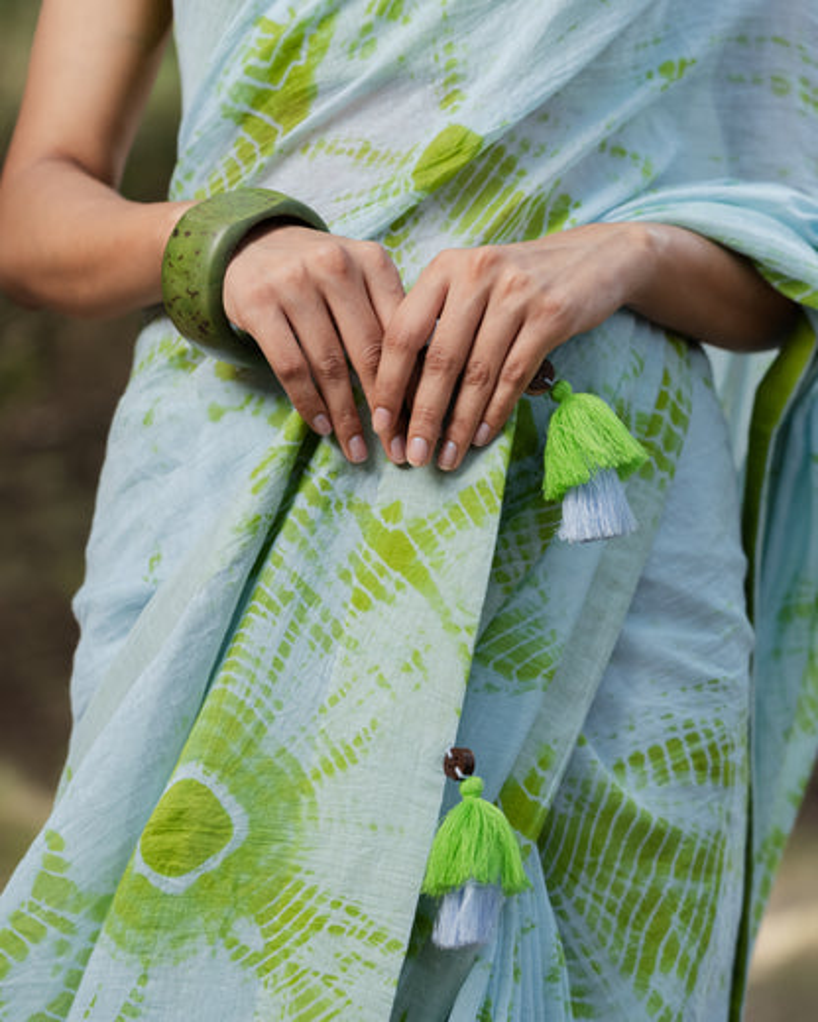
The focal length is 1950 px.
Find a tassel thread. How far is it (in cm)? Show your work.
Pixel: (588, 464)
Edges: (549, 364), (600, 537)
Span in pixels = √((600 - 549)² + (537 - 364)²) = 180 px
True span ≈ 8.4 cm
Distance from the camera = focal length × true span / span in pixels = 1950 × 8.4 / 180 = 91.0 cm
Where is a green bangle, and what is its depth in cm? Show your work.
Pixel: (211, 264)
Edges: (189, 339), (248, 189)
Span in pixels = √((248 - 189)² + (339 - 189)²) = 161 px
True span ≈ 7.7 cm
Distance from the camera = focal length × true span / span in pixels = 1950 × 7.7 / 161 = 93.3 cm
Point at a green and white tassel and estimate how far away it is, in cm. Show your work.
Pixel: (472, 869)
Edges: (465, 946), (478, 777)
Span in pixels = √((478 - 465)² + (946 - 777)²) = 169 px
True span ≈ 7.4 cm
Distance from the camera = focal length × true span / span in pixels = 1950 × 7.4 / 169 = 85.4 cm
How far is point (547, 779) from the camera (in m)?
0.928
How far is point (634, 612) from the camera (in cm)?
99.7
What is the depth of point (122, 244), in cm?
100.8
